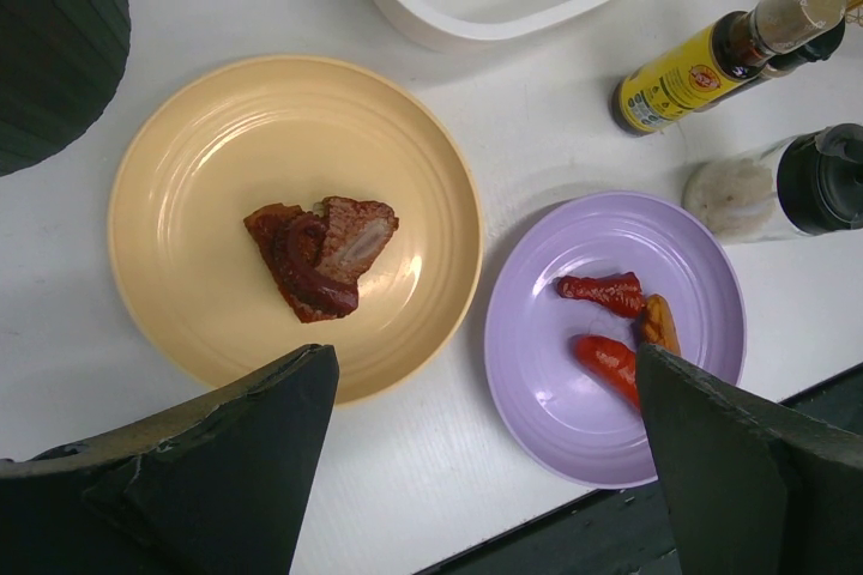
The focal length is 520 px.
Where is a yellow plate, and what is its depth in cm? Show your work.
Position in the image: (191, 240)
Edge pixels: (109, 200), (482, 252)
Apparent size = √((482 - 109)² + (252 - 200)²) = 377 px
Physical size ≈ 19.9 cm
Distance from the camera = focal length · physical size / apparent size = 520 · 19.9 / 377 = 27.4 cm
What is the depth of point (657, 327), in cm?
35.9
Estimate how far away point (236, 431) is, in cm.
9.2
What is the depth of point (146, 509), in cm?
6.8
